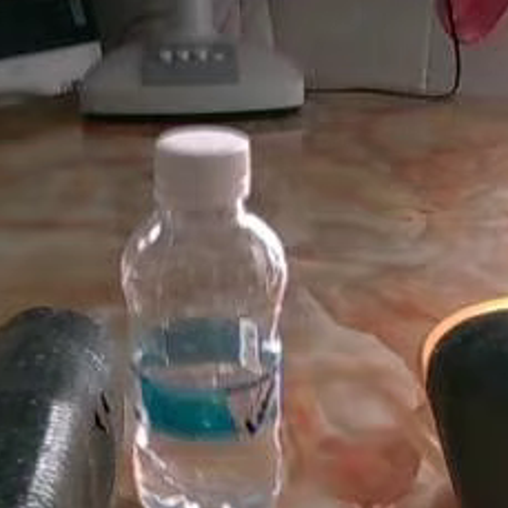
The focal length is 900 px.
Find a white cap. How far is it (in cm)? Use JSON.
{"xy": [200, 163], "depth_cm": 26.5}
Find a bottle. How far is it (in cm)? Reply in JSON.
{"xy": [205, 262], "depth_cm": 27.3}
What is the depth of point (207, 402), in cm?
28.2
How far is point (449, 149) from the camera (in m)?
0.77
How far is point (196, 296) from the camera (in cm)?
27.5
